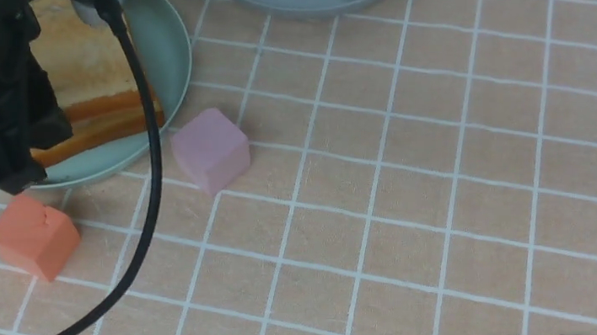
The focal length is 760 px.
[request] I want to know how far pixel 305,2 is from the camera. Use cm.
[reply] 56.4 centimetres
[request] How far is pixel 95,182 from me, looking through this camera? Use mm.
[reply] 491 millimetres
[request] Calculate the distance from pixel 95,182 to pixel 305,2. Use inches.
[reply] 7.9 inches
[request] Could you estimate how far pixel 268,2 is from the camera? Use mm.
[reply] 563 millimetres
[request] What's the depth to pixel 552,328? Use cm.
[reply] 44.4 centimetres
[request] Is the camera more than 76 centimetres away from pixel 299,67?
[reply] no
